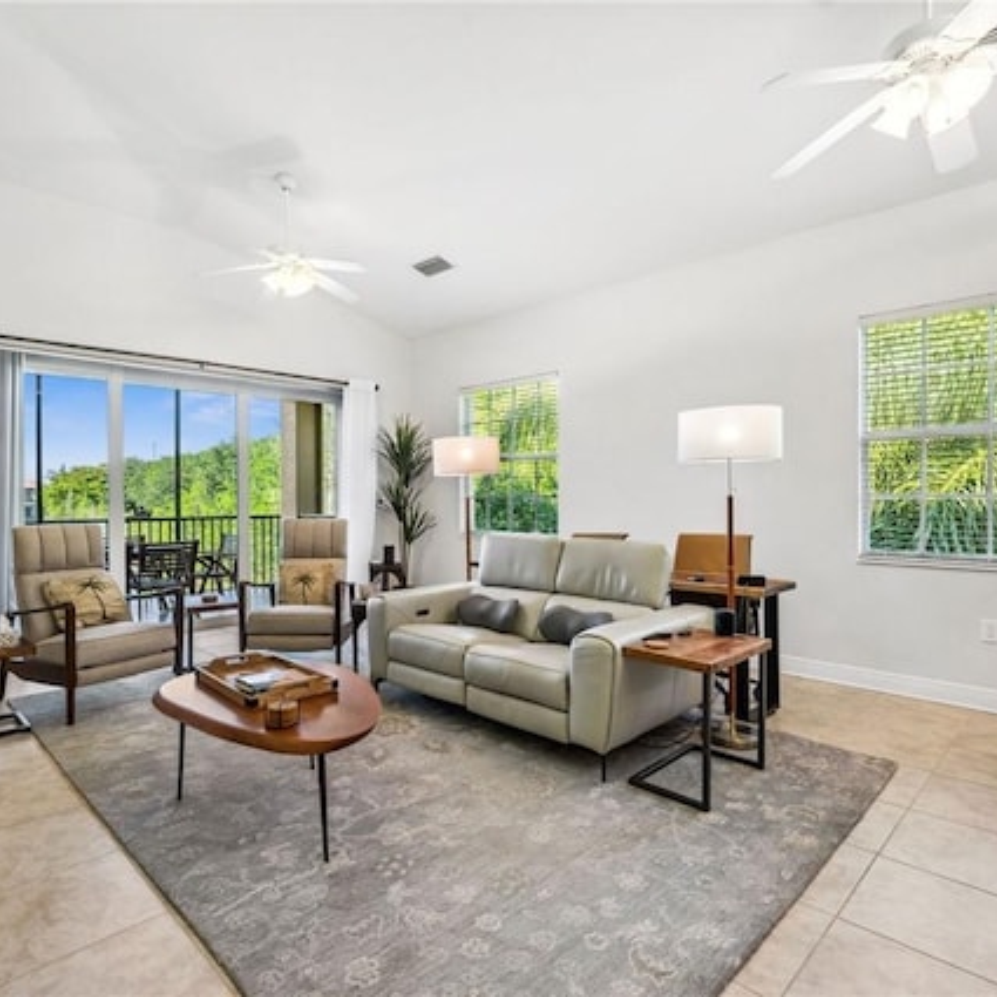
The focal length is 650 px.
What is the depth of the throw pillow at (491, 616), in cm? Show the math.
Opposite edges: (455, 608), (519, 618)
Physical size ≈ 35.8 cm
Apparent size = √((519 − 455)² + (618 − 608)²) = 65 px
Depth = focal length × physical size / apparent size = 650 × 35.8 / 65 = 358.0 cm
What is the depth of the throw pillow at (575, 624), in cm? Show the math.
Opposite edges: (544, 609), (612, 621)
Physical size ≈ 34.6 cm
Apparent size = √((612 − 544)² + (621 − 609)²) = 69 px
Depth = focal length × physical size / apparent size = 650 × 34.6 / 69 = 325.9 cm
